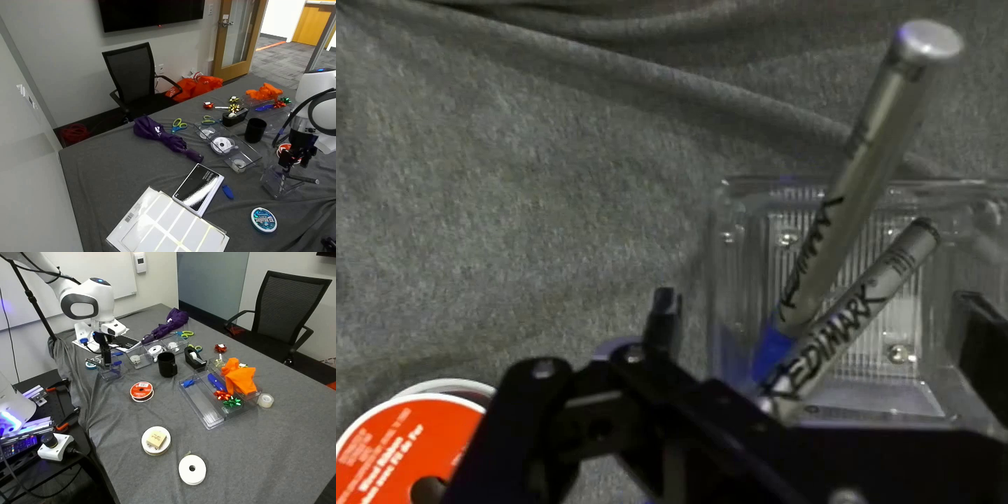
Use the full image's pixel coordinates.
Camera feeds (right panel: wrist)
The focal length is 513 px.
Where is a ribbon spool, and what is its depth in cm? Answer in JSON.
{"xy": [395, 449], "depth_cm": 24.9}
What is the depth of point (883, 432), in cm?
9.5
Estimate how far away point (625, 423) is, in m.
0.115
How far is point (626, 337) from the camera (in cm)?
26.4
